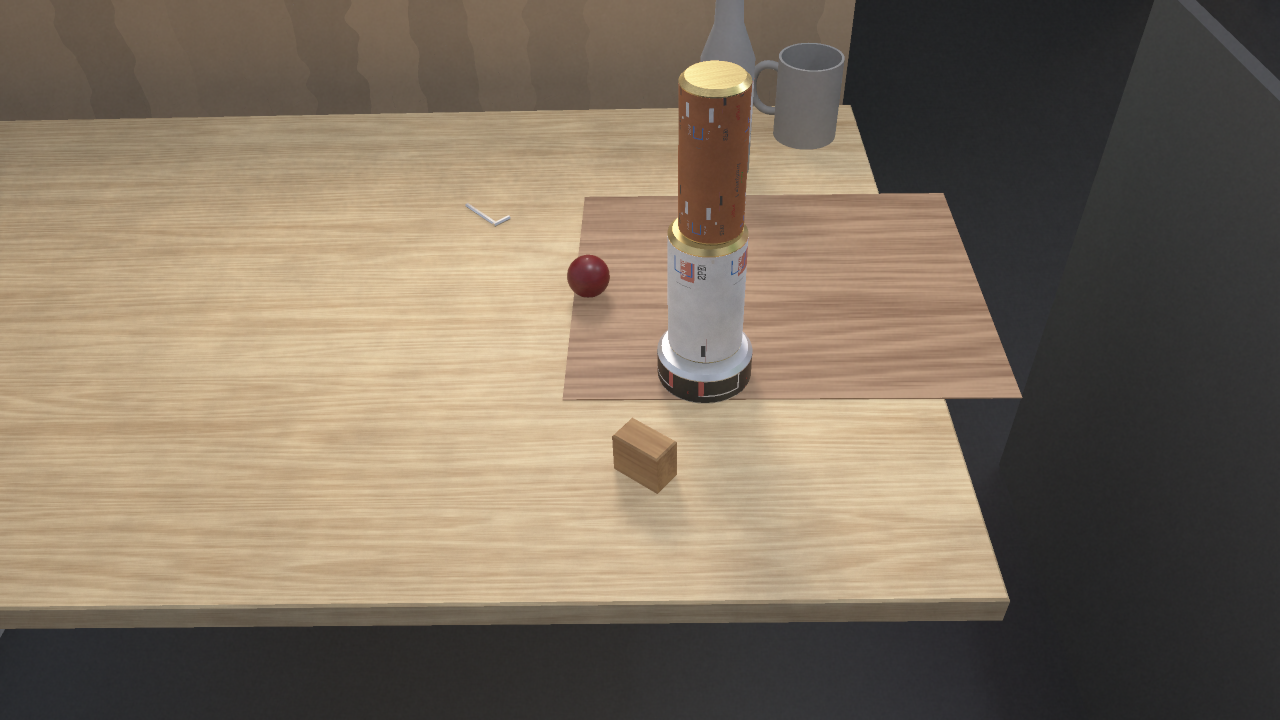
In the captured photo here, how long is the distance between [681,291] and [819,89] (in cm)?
45.3

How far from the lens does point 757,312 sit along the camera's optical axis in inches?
37.67

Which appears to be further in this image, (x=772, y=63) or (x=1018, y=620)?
(x=1018, y=620)

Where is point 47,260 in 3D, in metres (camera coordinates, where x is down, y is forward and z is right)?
(-0.107, 1.053, -0.639)

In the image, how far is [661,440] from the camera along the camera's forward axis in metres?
0.778

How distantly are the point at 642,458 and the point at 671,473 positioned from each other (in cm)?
3.5

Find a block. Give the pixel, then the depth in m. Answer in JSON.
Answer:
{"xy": [645, 455], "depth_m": 0.769}

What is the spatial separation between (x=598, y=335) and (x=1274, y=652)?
2.430 feet

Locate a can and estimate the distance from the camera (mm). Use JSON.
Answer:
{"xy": [705, 296], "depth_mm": 797}

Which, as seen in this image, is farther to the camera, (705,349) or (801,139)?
(801,139)

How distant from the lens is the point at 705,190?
0.735 metres

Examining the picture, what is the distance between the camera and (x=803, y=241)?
104.3 cm

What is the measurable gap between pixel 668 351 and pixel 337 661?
922 millimetres

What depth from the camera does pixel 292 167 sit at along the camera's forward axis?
46.62 inches

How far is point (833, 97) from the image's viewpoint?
1.150 metres

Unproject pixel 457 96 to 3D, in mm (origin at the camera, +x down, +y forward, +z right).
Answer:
(-371, 1373, -257)

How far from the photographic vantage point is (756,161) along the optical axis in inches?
46.01

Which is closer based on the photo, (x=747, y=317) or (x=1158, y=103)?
(x=747, y=317)

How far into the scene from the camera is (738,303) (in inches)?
32.20
